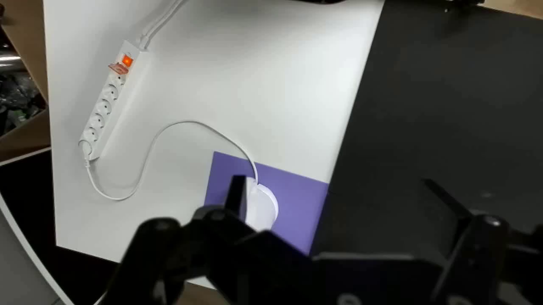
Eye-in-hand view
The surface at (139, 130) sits 78.7 centimetres from the camera.
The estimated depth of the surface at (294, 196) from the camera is 75.6 centimetres.
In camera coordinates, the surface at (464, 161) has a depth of 66.4 centimetres.
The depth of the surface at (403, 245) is 73.8 centimetres.
